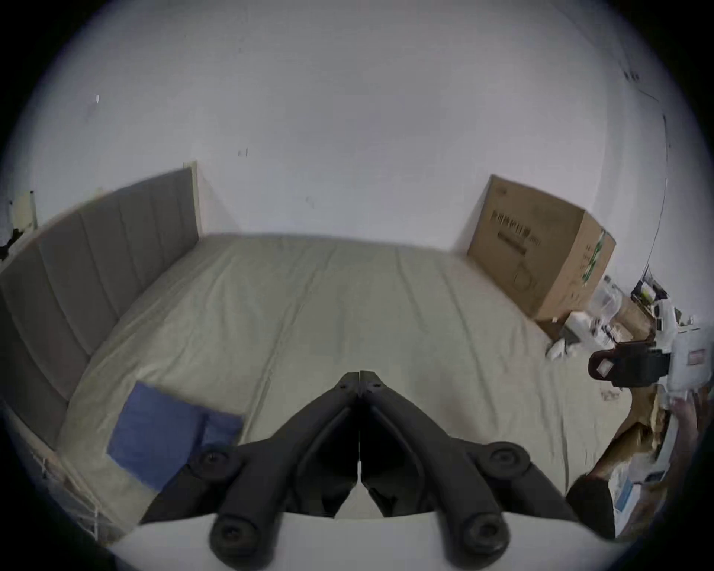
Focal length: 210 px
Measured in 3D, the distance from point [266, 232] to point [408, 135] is 82cm.
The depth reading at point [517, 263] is 78cm.
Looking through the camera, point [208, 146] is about 68cm away.
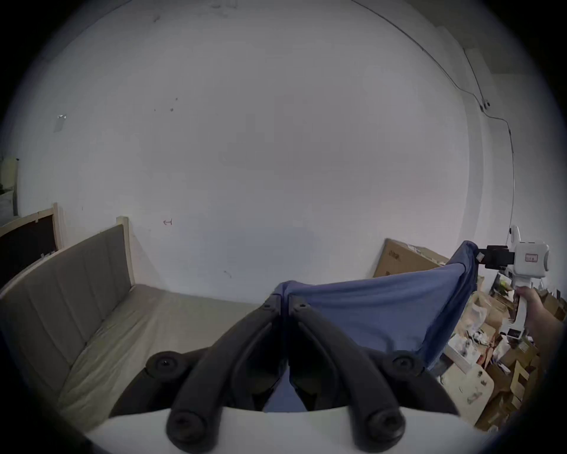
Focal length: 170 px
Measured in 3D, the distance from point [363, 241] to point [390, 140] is 64cm.
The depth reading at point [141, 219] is 65cm.
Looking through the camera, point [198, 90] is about 55cm away.
